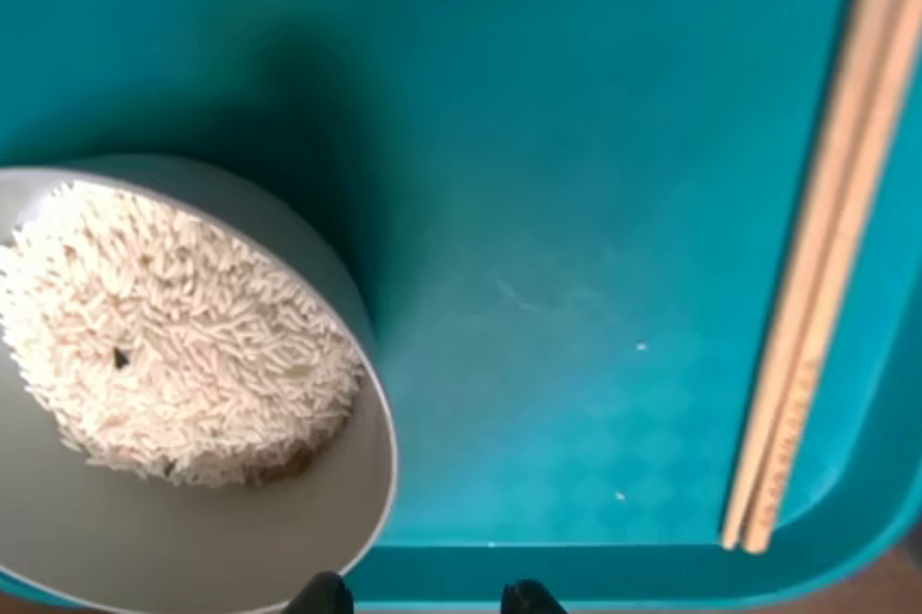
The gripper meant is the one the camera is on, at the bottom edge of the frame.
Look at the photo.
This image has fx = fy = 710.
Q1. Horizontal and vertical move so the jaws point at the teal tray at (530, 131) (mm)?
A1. Right 23 millimeters, up 49 millimeters.

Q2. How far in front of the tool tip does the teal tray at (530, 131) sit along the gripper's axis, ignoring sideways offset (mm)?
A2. Approximately 93 millimeters.

